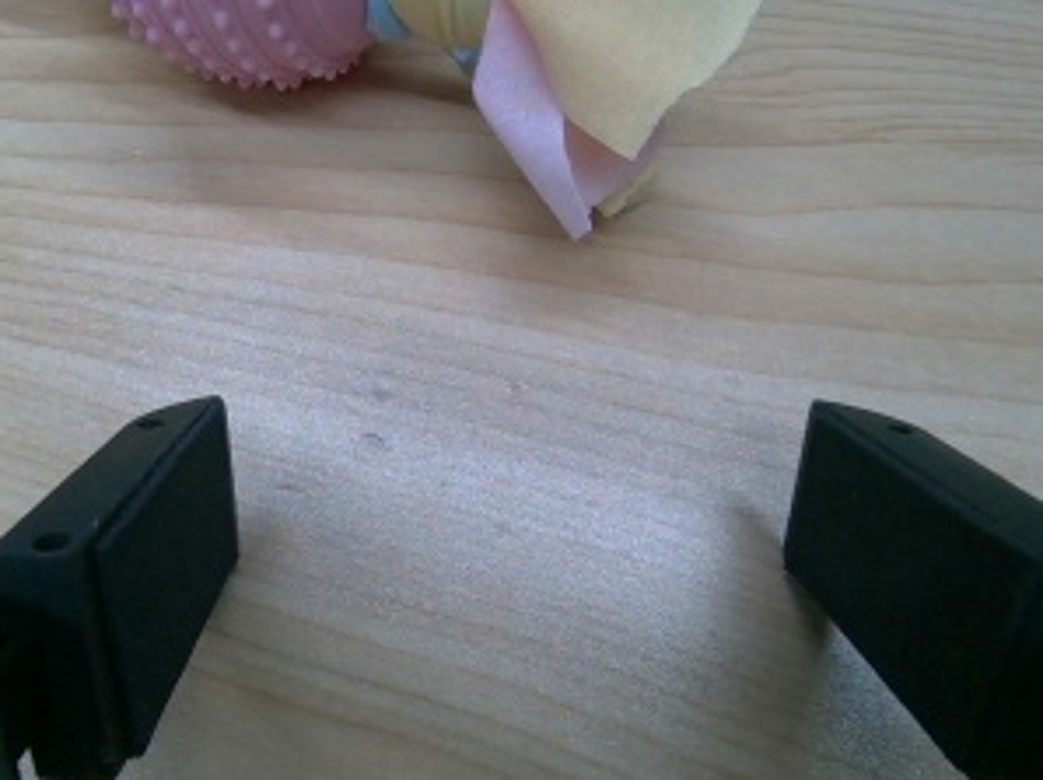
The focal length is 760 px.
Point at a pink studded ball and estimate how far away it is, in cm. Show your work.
Pixel: (246, 43)
Endpoints: (148, 45), (369, 45)
Span in the image = 369 - 148 = 221 px
True span ≈ 3.6 cm
Depth = focal length · true span / span in the image = 760 · 3.6 / 221 = 12.4 cm
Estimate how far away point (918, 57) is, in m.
0.149
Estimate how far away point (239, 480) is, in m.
0.107
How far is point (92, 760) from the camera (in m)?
0.064
